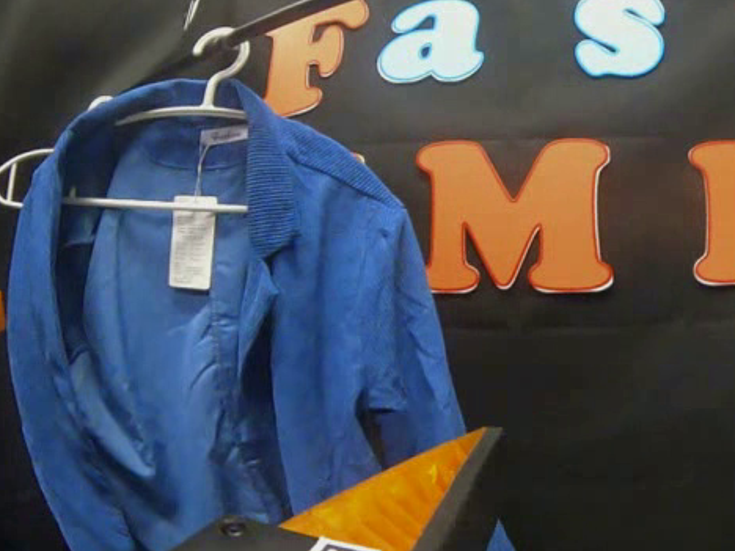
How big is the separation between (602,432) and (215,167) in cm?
84.9

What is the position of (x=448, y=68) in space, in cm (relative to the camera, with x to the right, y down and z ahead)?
(15.0, -51.9, 103.7)

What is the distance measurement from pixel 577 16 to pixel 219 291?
3.221ft

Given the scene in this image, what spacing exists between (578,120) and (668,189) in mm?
245

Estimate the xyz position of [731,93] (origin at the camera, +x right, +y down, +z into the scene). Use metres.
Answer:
(0.695, -0.418, 0.742)

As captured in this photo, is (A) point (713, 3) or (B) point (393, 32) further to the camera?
(B) point (393, 32)

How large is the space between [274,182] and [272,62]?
0.910 m

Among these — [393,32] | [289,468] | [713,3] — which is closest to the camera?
[289,468]

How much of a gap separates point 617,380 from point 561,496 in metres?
0.324

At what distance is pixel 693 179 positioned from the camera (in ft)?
2.579

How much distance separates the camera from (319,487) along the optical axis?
0.481 meters

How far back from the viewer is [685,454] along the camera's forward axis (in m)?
0.803

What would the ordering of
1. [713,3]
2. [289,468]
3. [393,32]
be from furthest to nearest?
[393,32], [713,3], [289,468]

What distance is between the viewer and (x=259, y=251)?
1.528 feet

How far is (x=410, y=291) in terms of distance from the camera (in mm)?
490

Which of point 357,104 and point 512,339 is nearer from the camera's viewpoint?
point 512,339

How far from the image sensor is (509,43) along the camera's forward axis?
982mm

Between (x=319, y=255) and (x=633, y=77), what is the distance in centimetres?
80.4

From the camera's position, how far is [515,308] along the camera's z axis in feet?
3.096

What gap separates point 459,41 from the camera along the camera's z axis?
103.4 cm

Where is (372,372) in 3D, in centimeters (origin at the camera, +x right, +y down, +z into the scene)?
(0.0, 10.1, 46.8)

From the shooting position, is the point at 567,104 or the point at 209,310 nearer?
the point at 209,310

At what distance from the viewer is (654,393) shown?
828 mm
